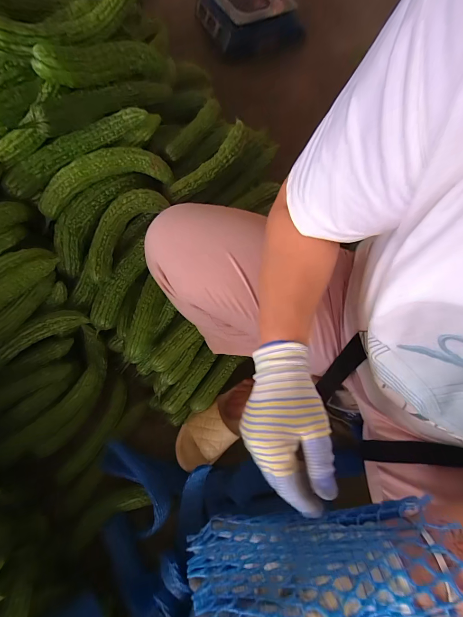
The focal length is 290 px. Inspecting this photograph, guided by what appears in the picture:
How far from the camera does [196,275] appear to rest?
1.330 feet

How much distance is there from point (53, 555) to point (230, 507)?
0.325 meters

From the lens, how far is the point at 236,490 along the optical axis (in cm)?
52.4

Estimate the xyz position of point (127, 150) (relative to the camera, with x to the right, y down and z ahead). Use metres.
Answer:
(-0.193, -0.261, 0.535)

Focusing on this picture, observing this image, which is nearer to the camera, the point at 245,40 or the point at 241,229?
the point at 241,229

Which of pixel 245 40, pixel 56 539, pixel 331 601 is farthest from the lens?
pixel 245 40

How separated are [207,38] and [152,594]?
1.478 meters

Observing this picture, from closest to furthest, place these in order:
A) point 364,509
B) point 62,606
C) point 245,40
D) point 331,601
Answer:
1. point 331,601
2. point 364,509
3. point 62,606
4. point 245,40

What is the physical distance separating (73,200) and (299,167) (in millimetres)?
409

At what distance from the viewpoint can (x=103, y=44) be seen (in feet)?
1.666

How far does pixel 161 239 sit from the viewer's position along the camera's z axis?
0.419 metres

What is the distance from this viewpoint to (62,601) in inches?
13.82

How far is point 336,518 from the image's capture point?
0.828ft

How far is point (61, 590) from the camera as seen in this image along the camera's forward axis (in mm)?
364

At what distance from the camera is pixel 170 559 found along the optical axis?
1.347ft

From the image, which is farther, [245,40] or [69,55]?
[245,40]

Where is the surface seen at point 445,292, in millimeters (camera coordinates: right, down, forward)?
(142, -5, 219)

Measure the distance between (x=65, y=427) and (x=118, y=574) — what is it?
0.925 ft

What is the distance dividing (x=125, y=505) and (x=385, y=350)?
53.0 centimetres

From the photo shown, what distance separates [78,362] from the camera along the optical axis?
1.786 feet

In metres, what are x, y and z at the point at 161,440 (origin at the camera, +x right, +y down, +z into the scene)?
(-0.169, 0.316, 0.598)

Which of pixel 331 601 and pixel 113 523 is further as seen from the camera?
pixel 113 523

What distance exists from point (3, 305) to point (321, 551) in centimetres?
54.2
